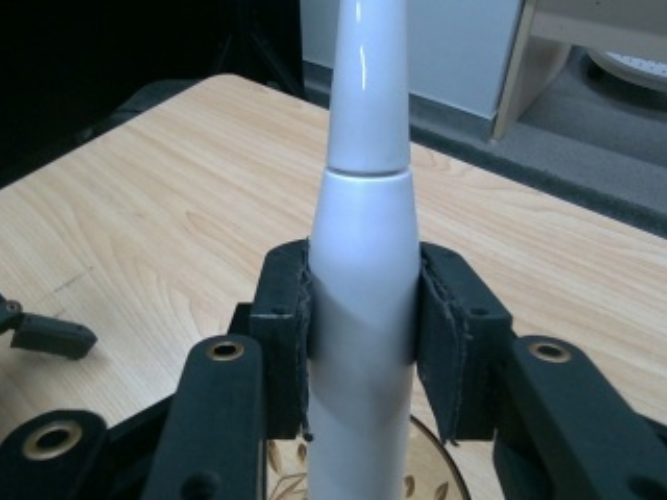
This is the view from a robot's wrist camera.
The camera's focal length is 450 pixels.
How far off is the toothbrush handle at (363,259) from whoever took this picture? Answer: 86 mm
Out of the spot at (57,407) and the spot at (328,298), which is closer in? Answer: the spot at (328,298)
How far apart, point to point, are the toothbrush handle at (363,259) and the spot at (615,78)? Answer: 1879 mm
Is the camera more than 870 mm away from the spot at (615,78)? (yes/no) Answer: yes
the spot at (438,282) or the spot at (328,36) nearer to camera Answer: the spot at (438,282)
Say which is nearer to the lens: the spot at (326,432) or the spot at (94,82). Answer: the spot at (326,432)
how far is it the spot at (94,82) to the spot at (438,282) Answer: 1502 mm
